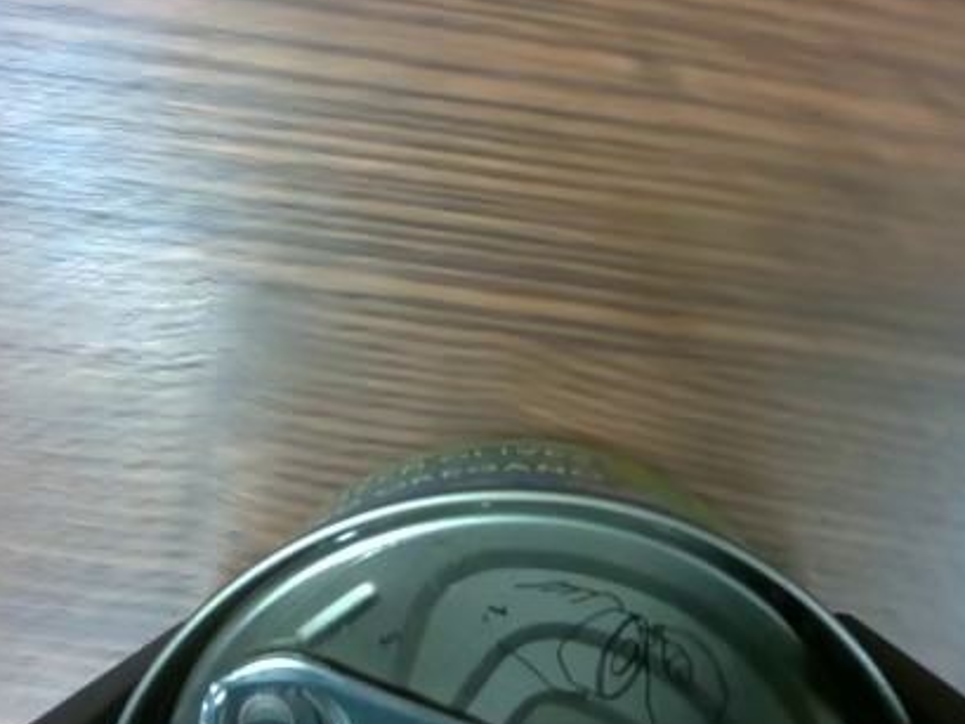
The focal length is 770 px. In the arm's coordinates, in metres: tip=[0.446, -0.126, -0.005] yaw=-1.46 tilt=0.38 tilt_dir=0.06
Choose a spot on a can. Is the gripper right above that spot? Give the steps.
Can: at (515, 644)
Going straight down, the gripper lands at: (512, 660)
Offset right in the image ~ 0.000 m
Offset up in the image ~ 0.008 m
Image right, in the arm's axes = (cos(yaw), sin(yaw)) = (cos(-1.46), sin(-1.46)) = (0.111, -0.994)
Image up, in the arm's axes = (-sin(yaw), cos(yaw)) = (0.994, 0.111)
Move = offset right * image right + offset up * image up = 0.000 * (0.111, -0.994) + 0.008 * (0.994, 0.111) = (0.008, 0.001) m
Target = tip + move = (0.446, -0.126) + (0.008, 0.001) = (0.454, -0.125) m
Length of the move = sqrt(0.008**2 + 0.001**2) = 0.008 m
Lined up (within 0.02 m)? 0.008 < 0.02, so yes
